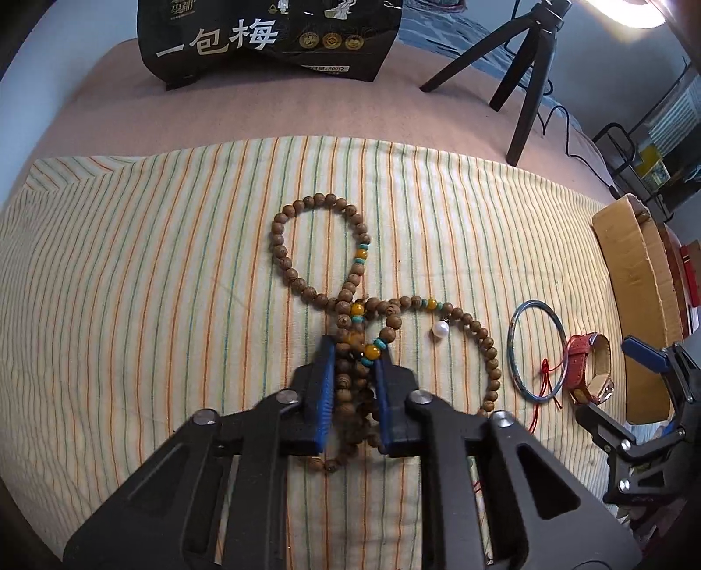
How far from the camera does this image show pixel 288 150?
158mm

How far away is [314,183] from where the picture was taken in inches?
6.02

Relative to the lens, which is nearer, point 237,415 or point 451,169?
point 237,415

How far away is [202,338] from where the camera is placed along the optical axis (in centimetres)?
11.1

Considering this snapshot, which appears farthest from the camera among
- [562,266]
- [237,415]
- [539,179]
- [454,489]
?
[539,179]

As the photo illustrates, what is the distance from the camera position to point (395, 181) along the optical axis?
6.59 inches

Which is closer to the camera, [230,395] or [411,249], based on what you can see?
[230,395]

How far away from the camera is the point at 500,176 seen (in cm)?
19.8

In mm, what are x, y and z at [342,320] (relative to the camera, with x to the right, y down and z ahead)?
(-4, 20, 122)

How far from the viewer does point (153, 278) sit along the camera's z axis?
113 millimetres

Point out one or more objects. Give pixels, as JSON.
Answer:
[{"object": "long brown wooden bead necklace", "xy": [307, 279]}]

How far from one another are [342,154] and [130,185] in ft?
0.48

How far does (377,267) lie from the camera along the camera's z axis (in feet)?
0.47

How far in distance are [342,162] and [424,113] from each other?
12.4cm

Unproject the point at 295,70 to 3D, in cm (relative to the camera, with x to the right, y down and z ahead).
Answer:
(-5.5, -20.2, 20.5)

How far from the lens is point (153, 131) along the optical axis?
147 millimetres

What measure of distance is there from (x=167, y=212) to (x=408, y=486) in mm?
198

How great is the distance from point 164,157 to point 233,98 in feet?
0.27
